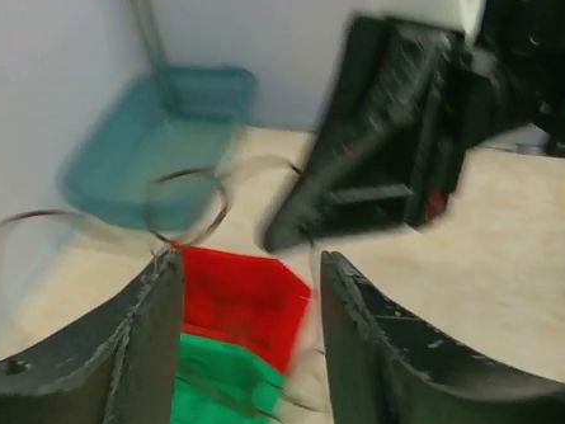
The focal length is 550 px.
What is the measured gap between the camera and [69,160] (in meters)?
0.842

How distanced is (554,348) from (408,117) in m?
0.482

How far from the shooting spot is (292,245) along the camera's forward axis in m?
0.256

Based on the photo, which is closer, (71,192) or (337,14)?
(71,192)

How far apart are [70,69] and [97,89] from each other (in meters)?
0.074

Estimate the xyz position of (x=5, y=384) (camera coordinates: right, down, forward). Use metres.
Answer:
(-0.033, 0.020, 0.063)

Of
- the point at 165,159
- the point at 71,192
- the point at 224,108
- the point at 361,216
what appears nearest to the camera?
the point at 361,216

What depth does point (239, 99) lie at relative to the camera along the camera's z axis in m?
0.980

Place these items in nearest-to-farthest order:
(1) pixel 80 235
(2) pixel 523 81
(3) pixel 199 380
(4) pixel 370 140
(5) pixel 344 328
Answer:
(5) pixel 344 328
(4) pixel 370 140
(2) pixel 523 81
(3) pixel 199 380
(1) pixel 80 235

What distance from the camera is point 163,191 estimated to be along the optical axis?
0.883 m

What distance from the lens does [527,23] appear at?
0.284m

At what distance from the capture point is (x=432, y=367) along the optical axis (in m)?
0.082

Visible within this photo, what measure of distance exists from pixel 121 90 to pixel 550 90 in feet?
2.575

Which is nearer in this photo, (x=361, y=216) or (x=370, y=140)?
(x=370, y=140)

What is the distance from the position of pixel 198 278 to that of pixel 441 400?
0.661 metres

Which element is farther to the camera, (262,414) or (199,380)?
(199,380)

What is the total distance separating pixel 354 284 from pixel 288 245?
0.428 feet

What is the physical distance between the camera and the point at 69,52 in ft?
2.686

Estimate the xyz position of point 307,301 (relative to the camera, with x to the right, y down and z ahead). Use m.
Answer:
(0.029, 0.108, 0.674)

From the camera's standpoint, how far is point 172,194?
879 mm

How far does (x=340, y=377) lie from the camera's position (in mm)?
131

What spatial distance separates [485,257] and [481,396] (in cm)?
69.6

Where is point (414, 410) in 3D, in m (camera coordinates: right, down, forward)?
(0.018, 0.027, 0.075)
